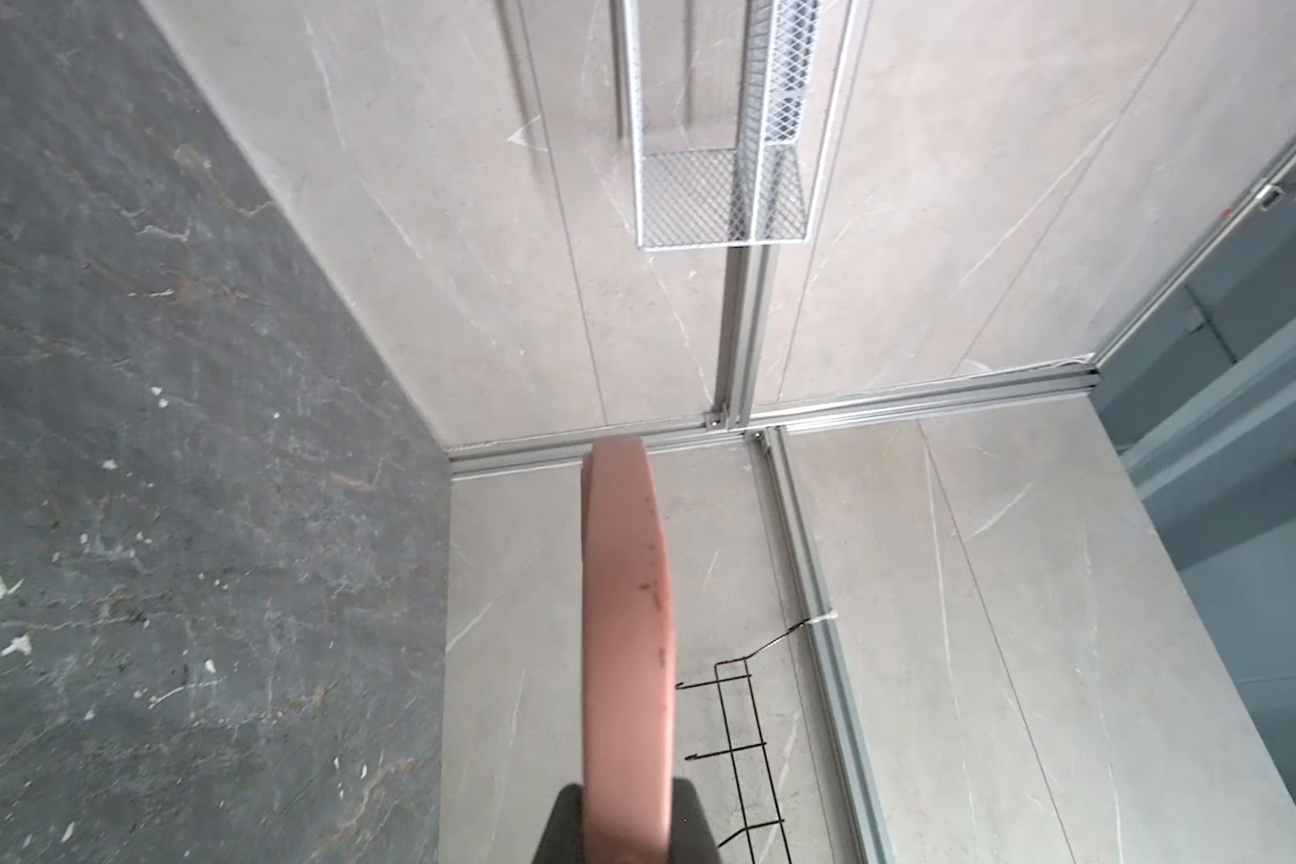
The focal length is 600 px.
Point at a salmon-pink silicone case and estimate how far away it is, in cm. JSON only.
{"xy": [626, 572], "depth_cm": 7.0}
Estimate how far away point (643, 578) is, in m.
0.07
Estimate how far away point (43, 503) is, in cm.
26.9
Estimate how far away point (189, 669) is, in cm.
34.1
